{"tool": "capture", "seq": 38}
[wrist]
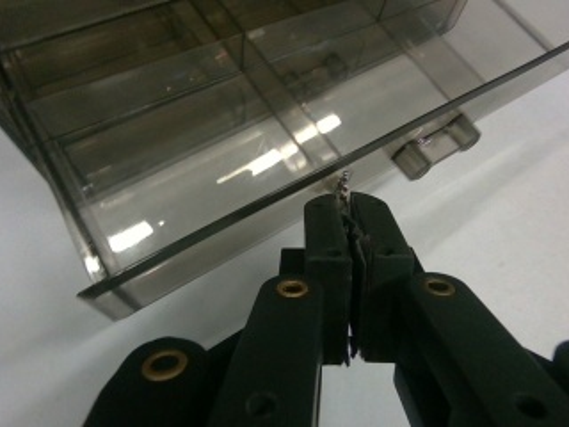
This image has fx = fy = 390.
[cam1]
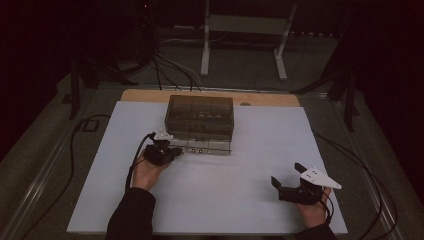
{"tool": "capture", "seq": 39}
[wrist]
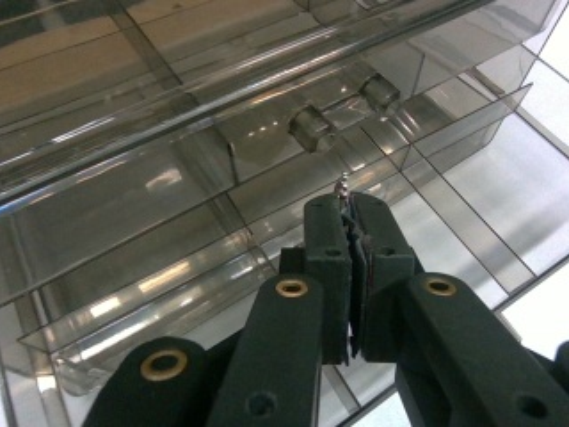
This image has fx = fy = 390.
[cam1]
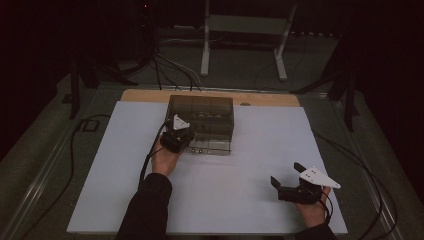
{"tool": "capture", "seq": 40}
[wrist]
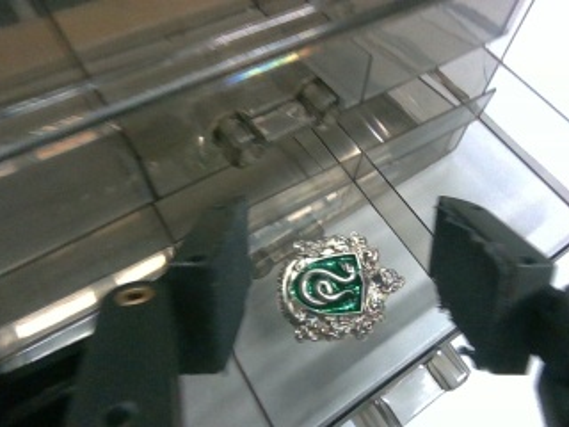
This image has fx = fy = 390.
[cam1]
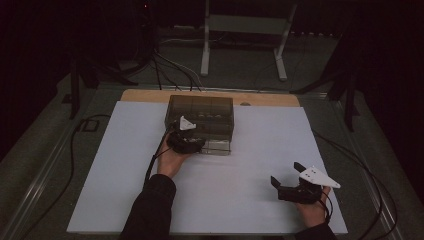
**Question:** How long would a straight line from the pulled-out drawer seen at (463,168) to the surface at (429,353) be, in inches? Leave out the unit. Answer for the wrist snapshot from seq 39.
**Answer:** 7.0

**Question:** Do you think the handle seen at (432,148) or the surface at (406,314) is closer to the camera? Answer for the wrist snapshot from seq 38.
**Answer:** surface at (406,314)

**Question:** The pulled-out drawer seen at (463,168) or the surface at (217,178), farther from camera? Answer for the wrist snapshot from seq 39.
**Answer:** pulled-out drawer seen at (463,168)

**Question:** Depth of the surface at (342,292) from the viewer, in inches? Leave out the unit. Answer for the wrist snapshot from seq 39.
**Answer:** 3.1

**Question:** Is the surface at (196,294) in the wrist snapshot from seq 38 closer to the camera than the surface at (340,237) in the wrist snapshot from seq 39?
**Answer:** No

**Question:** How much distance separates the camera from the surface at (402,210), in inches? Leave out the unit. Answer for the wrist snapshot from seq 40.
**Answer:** 7.5

